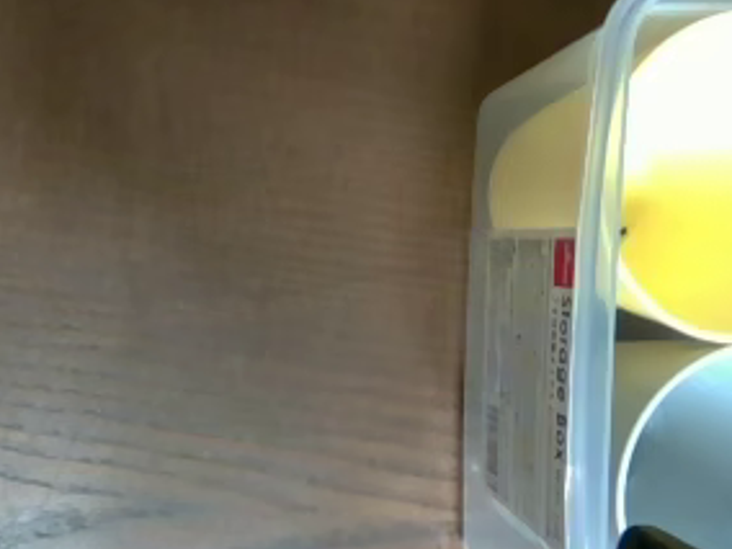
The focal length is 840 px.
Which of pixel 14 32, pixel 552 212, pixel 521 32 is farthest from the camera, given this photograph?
pixel 521 32

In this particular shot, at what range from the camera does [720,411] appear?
0.291 metres

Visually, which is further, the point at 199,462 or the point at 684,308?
the point at 199,462

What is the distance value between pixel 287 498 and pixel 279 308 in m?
0.064

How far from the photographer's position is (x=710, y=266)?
252 mm

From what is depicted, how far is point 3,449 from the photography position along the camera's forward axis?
252mm

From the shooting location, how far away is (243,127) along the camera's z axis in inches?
10.67

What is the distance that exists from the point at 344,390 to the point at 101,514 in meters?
0.090

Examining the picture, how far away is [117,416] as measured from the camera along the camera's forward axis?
26.3 centimetres

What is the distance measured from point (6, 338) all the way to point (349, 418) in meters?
0.116

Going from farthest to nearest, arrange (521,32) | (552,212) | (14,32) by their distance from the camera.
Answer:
1. (521,32)
2. (14,32)
3. (552,212)

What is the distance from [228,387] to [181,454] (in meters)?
0.027

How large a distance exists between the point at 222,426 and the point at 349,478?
47 mm

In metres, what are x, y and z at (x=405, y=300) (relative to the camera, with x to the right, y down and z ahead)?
(0.012, 0.009, 0.290)

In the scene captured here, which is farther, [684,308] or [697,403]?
[697,403]

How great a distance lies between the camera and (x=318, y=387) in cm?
28.2

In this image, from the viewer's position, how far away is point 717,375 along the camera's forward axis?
0.928ft

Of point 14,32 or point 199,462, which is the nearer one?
point 14,32

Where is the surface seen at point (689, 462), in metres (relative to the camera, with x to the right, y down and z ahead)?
(0.101, 0.061, 0.295)

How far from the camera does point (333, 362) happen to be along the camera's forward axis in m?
0.283

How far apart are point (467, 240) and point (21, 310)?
0.150 meters

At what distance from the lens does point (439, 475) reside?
29.6 centimetres

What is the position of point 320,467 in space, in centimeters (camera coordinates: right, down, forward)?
(-1.6, 6.5, 28.4)
